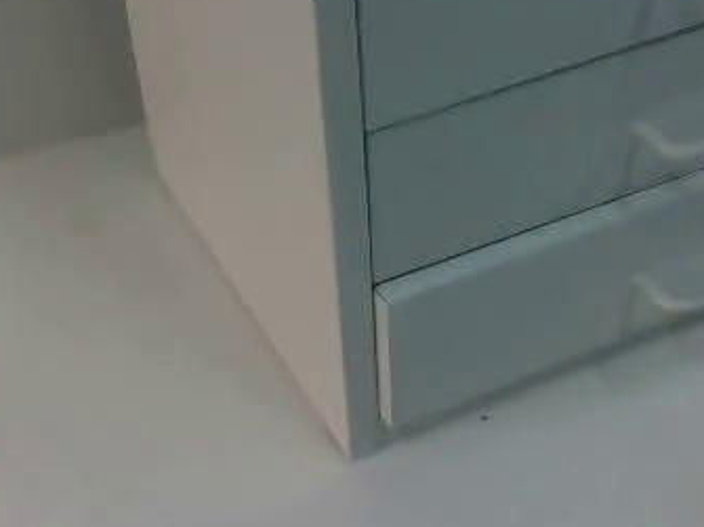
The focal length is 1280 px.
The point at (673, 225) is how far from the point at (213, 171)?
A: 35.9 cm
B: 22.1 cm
B
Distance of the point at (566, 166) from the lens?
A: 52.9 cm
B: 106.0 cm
A
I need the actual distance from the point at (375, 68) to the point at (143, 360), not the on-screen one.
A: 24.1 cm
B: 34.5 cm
A
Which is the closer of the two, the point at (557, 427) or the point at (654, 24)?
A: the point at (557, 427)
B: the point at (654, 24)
B
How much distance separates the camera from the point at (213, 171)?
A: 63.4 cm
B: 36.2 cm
A
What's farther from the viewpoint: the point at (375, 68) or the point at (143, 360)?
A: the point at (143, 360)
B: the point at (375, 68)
A
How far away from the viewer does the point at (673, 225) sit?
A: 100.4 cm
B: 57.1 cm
B
